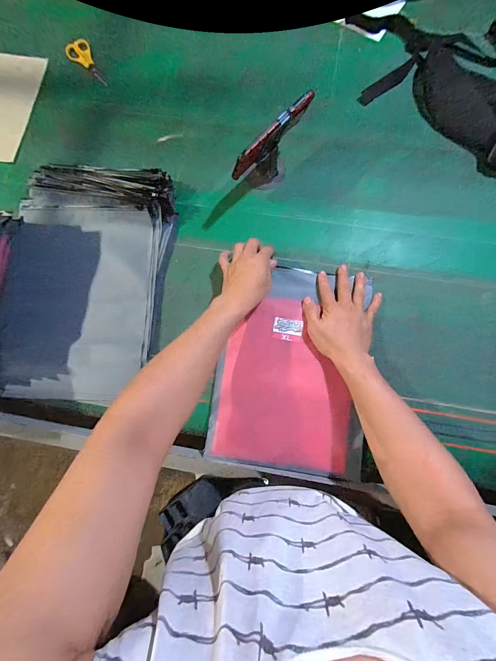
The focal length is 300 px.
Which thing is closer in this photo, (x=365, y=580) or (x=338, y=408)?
(x=365, y=580)

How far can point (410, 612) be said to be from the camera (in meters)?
0.221

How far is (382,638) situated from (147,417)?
0.261 m

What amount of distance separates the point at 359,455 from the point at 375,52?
786mm

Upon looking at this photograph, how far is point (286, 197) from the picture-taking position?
0.583m

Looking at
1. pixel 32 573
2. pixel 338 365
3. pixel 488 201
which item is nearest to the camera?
pixel 32 573

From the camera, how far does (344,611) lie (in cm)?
23.6

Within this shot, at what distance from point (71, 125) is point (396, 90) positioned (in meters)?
0.659

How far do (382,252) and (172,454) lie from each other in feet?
1.664

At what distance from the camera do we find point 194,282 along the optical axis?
561 mm

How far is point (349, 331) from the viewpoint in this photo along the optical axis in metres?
0.479

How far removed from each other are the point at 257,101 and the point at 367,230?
0.360m

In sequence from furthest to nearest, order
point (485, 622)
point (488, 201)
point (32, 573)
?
point (488, 201)
point (485, 622)
point (32, 573)

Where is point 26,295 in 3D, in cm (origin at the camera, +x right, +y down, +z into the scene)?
(-43.3, -6.9, 59.0)

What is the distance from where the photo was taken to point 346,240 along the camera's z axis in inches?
22.16

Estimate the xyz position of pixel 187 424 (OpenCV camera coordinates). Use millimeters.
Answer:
(-101, 158, 505)

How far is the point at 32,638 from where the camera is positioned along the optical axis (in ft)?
0.545

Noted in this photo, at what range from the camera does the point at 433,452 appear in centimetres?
35.6

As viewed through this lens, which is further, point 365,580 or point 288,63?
point 288,63

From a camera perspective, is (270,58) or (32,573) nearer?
(32,573)

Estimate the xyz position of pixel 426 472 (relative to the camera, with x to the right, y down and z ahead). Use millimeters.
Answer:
(207, 164, 350)

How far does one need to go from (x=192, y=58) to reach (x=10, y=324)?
65.9 cm

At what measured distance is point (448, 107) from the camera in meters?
0.572
